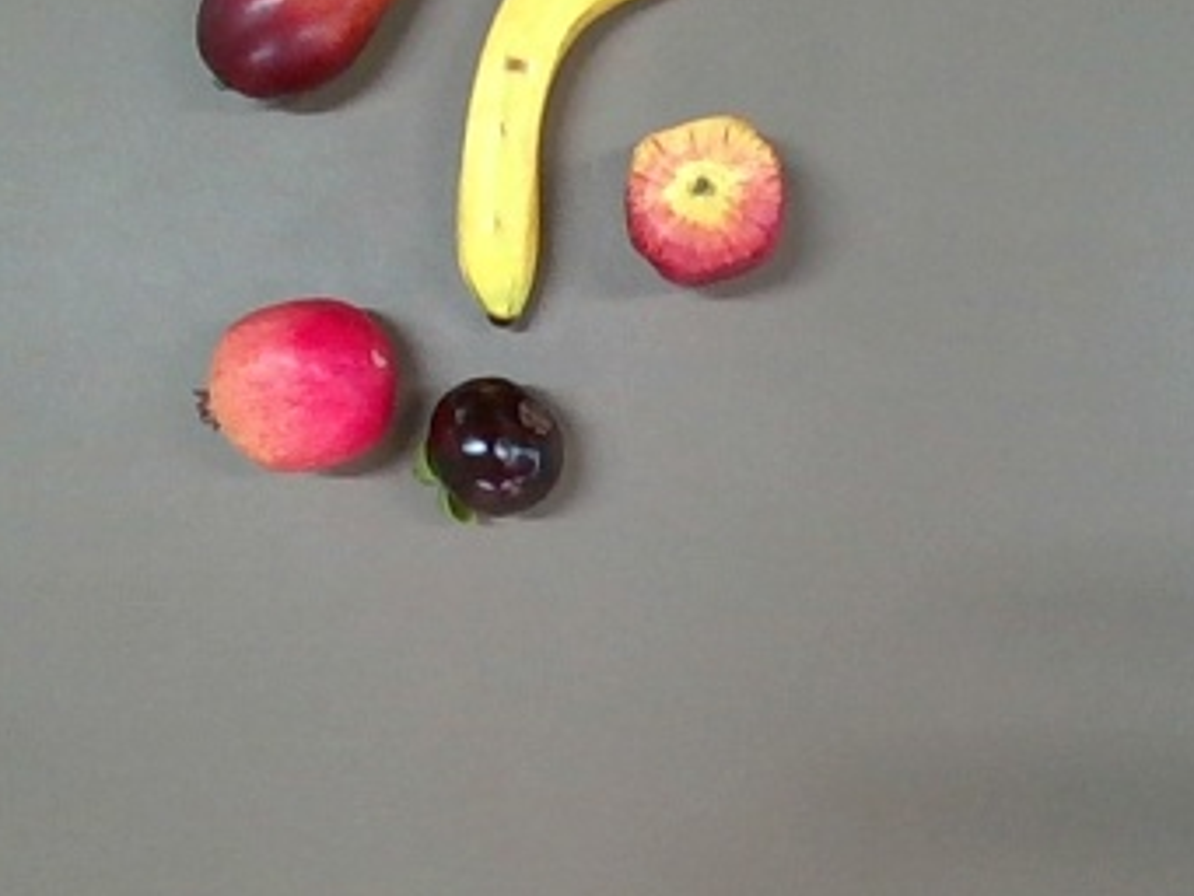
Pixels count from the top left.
<question>With image x growing to the right, if the target is the smooth pinkish-red round fruit near x=299, y=393 and the gripper is at the dark round fruit near x=495, y=435, is the error (target x minus gripper x) negative or positive?</question>
<answer>negative</answer>
<question>Which vertical line of a 3x3 composition grid lies closer to the smooth pinkish-red round fruit near x=299, y=393: right or left?</question>
<answer>left</answer>
